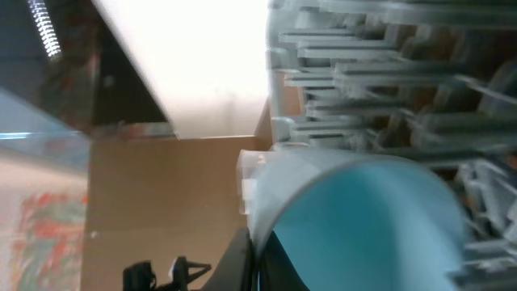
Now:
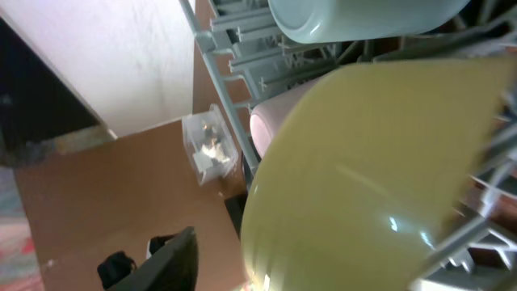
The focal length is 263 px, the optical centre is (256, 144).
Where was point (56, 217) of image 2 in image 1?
[110, 194]
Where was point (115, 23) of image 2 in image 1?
[206, 52]
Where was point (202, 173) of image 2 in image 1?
[244, 201]
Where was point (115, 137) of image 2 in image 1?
[179, 137]
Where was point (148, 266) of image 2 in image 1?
on the gripper
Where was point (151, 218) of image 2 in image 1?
[186, 223]
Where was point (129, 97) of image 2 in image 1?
[200, 110]
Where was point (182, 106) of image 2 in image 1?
[247, 127]
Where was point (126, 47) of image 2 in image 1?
[209, 72]
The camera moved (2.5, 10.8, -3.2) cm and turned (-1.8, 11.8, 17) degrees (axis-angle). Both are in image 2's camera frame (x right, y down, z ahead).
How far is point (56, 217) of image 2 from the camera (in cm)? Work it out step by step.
Match in image 1: (110, 194)
Lens distortion: small
Without the rotation = (110, 194) rotated by (1.8, -11.8, -17) degrees = (56, 247)
Disparity in y = 247 - 217 = 30 px
Pixels from centre = 247 - 144 = 103 px
Depth = (focal length · move down - pixels from centre · move ahead) / disparity = (263 · 10.8 - 103 · (-3.2)) / 30 = (2840.4 - (-329.6)) / 30 = 3170 / 30 = 105.7 cm
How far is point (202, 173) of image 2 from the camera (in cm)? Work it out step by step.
Match in image 1: (244, 201)
Lens distortion: small
Without the rotation = (244, 201) rotated by (1.8, -11.8, -17) degrees = (206, 203)
Disparity in y = 203 - 173 = 30 px
Pixels from centre = 203 - 144 = 59 px
Depth = (focal length · move down - pixels from centre · move ahead) / disparity = (263 · 10.8 - 59 · (-3.2)) / 30 = (2840.4 - (-188.8)) / 30 = 3029.2 / 30 = 101.0 cm
